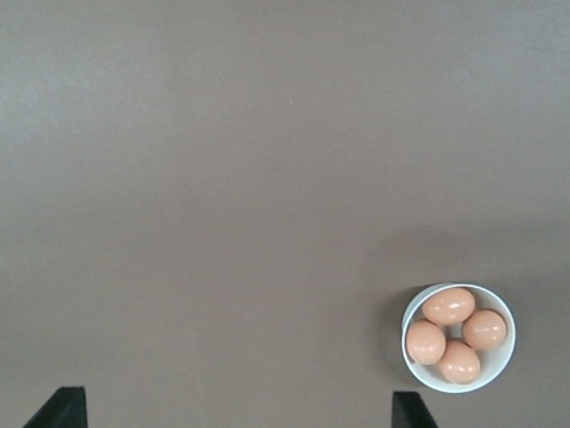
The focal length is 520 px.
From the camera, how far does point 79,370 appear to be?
576mm

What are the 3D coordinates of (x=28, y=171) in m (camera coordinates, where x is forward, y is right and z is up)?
(0.542, -0.270, 0.045)

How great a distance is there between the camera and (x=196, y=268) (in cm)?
56.3

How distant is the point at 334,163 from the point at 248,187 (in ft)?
0.309

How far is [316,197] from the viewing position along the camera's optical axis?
21.85 inches

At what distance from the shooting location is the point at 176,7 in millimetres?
523

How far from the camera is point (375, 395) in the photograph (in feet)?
1.934

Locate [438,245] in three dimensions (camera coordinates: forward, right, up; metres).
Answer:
(0.566, 0.167, -0.034)

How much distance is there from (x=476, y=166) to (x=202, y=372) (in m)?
0.374

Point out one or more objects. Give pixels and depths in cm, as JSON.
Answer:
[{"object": "white bowl", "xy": [499, 361], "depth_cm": 54.4}]

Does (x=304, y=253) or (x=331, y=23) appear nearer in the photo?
(x=331, y=23)

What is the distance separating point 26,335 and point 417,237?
442 mm

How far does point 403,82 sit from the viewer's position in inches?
21.24

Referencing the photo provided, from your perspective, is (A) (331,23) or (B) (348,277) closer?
(A) (331,23)

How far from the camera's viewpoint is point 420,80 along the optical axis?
0.539m

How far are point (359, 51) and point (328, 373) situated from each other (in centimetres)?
35.0

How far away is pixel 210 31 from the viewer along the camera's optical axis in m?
0.527
